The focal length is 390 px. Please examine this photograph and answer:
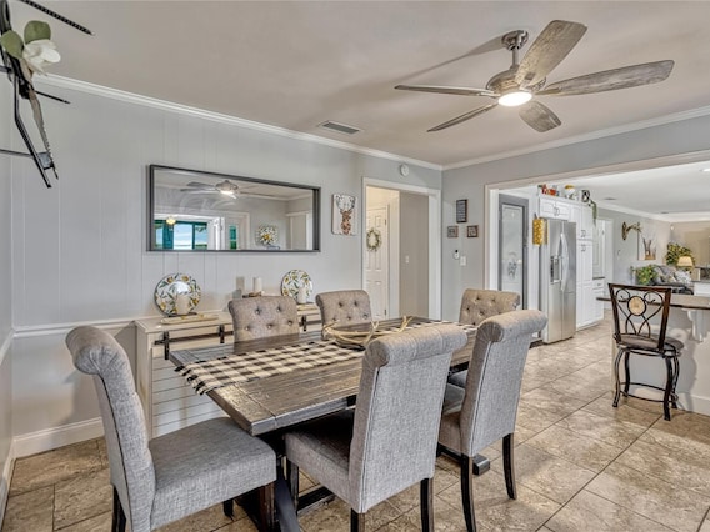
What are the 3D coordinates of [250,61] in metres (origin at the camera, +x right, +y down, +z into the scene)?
(-0.64, -1.25, 2.36)

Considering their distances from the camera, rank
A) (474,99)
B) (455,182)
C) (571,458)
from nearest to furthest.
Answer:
(571,458), (474,99), (455,182)

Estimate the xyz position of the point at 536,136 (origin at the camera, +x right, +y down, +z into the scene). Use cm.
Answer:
(179, -128, 385)

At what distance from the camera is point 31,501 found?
198cm

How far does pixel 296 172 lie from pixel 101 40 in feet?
6.15

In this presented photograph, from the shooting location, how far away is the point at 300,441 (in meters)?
1.64

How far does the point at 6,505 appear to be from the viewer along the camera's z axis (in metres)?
1.95

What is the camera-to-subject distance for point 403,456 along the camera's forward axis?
147cm

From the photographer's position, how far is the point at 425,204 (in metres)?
5.20

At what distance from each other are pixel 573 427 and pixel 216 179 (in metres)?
3.38

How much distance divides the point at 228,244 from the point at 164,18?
67.5 inches

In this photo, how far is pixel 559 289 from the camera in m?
5.53

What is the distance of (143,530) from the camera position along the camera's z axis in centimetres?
126

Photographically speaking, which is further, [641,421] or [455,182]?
[455,182]

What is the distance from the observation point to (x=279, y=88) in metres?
2.72

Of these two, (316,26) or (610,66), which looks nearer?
(316,26)

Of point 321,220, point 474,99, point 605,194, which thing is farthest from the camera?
point 605,194

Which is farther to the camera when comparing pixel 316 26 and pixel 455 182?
pixel 455 182

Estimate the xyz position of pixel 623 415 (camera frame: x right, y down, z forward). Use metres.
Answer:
(2.12, 1.18, 3.10)

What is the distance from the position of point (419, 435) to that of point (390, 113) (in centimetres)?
256

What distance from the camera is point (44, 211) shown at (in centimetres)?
250

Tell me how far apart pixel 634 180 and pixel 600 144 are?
2596mm

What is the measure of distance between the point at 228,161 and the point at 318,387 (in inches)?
94.9
